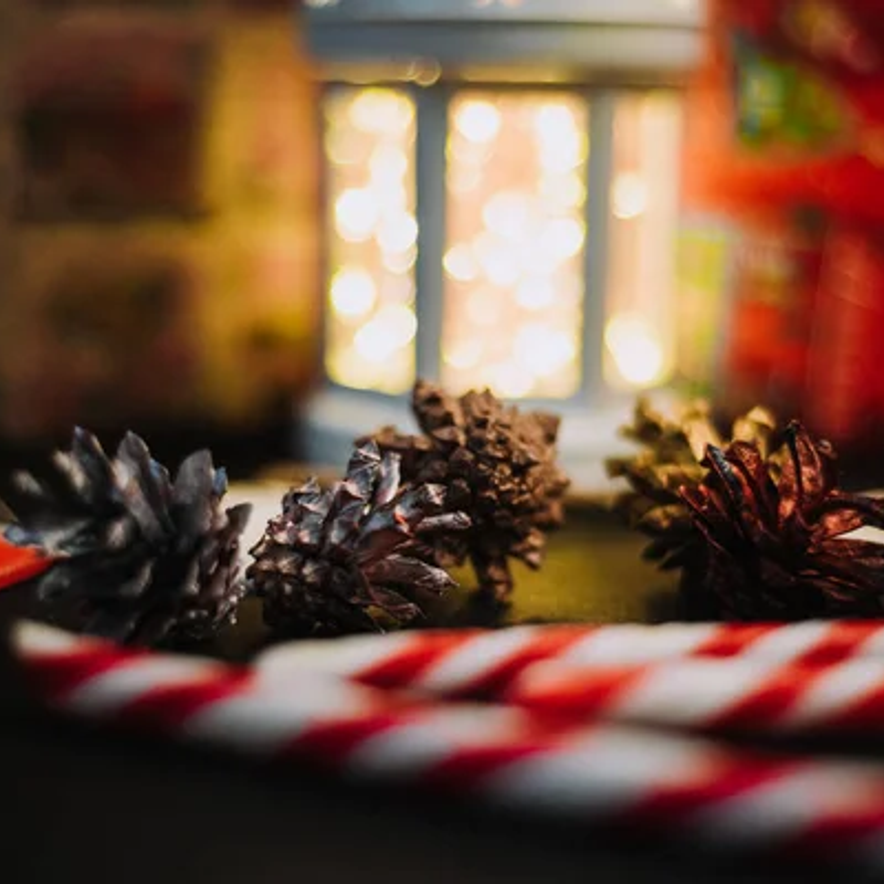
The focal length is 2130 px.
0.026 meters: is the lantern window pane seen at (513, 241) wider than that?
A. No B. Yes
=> B
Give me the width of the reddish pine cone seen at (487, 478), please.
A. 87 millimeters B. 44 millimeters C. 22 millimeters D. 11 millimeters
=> B
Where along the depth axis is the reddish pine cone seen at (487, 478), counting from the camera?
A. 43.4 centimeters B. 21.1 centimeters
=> A
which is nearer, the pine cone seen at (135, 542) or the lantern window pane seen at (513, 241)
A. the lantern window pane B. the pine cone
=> B
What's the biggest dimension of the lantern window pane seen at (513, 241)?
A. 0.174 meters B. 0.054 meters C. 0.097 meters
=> C
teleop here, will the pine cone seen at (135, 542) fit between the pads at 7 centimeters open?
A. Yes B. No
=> A
